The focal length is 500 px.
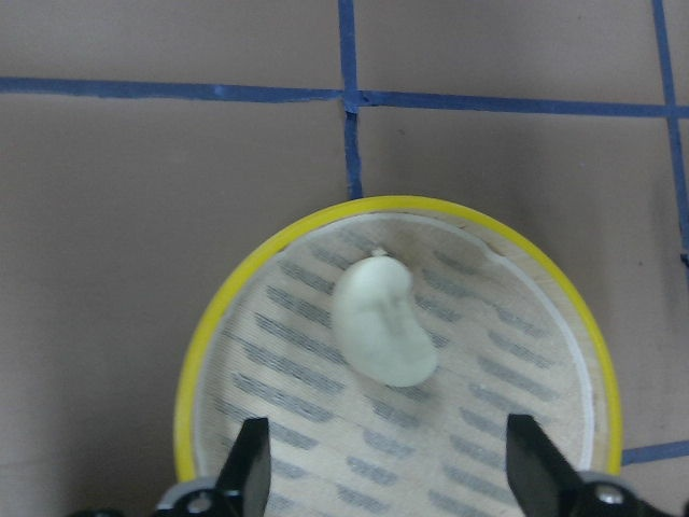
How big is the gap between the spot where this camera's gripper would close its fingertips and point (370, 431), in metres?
0.117

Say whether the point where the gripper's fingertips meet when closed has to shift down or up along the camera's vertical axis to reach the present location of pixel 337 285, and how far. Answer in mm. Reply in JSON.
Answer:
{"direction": "up", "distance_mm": 44}

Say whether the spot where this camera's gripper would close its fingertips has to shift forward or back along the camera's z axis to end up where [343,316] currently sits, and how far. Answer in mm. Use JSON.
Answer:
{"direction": "forward", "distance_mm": 105}

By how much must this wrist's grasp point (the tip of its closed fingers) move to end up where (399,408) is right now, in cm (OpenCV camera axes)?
(1.7, 2.4, 11.5)

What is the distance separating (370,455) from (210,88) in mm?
227

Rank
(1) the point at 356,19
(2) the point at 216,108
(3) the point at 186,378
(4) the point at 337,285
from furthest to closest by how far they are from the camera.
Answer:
(1) the point at 356,19 → (2) the point at 216,108 → (4) the point at 337,285 → (3) the point at 186,378

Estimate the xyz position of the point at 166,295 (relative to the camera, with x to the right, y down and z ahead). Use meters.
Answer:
(-0.100, 0.019, 0.277)

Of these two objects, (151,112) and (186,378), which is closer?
(186,378)

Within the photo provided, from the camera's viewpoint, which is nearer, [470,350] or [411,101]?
[470,350]

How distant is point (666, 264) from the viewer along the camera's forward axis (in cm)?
35.2

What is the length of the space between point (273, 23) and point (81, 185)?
149 millimetres

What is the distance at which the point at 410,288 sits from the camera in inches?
10.91

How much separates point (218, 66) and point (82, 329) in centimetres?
16.7

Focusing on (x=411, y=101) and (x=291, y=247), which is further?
(x=411, y=101)

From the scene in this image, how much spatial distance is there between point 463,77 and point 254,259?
0.621 feet

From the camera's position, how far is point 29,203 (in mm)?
266

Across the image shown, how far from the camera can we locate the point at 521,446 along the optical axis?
148mm

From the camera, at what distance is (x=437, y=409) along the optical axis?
0.918 ft

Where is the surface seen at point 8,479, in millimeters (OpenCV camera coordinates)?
(-172, 111, 251)

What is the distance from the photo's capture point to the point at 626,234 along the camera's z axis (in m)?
0.347

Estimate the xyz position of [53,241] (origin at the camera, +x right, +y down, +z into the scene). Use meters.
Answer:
(-0.157, -0.010, 0.267)

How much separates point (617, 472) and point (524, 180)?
7.14 inches

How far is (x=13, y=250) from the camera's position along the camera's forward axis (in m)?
0.262

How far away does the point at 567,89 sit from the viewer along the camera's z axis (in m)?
0.348

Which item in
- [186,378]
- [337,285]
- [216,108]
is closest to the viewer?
[186,378]

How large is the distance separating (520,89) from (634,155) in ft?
0.320

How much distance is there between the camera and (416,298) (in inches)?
11.02
